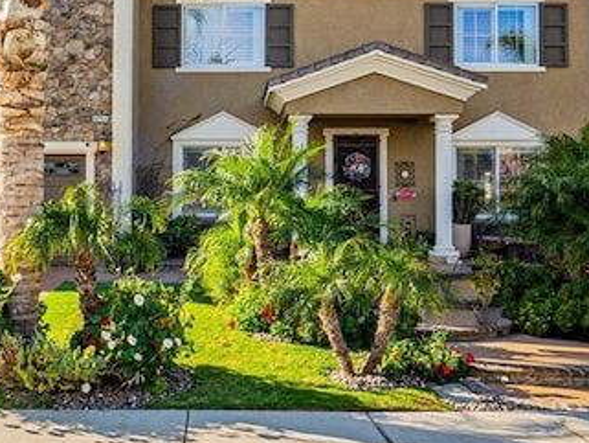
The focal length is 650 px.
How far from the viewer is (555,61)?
1540 centimetres

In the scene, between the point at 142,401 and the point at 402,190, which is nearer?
the point at 142,401

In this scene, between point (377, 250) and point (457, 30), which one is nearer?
point (377, 250)

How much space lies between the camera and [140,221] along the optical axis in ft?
20.8

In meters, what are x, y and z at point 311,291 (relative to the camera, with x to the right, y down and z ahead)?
(0.14, 0.65, 6.18)

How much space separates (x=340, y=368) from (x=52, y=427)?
296 centimetres

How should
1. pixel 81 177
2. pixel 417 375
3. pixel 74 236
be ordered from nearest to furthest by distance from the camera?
1. pixel 74 236
2. pixel 417 375
3. pixel 81 177

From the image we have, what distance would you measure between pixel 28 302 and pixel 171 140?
8892mm

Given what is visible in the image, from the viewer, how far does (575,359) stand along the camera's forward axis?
750 cm

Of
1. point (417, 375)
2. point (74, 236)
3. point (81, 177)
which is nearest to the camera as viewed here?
point (74, 236)

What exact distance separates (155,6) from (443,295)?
10.9 meters

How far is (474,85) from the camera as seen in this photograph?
43.3 feet

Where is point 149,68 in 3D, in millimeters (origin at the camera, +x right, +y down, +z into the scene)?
(-3301, -3462, 14400)

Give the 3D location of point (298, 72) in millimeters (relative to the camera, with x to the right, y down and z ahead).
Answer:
(46, -2926, 12826)

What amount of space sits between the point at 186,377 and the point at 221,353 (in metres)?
0.94

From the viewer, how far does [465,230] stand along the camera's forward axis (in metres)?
13.9

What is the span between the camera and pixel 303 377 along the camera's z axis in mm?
6518

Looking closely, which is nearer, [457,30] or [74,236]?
[74,236]

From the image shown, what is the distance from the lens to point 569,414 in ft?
19.6

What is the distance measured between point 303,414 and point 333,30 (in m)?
11.2

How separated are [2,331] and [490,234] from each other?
11169mm

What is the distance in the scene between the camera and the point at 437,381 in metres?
6.61

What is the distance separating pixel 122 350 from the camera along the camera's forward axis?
5.64 metres
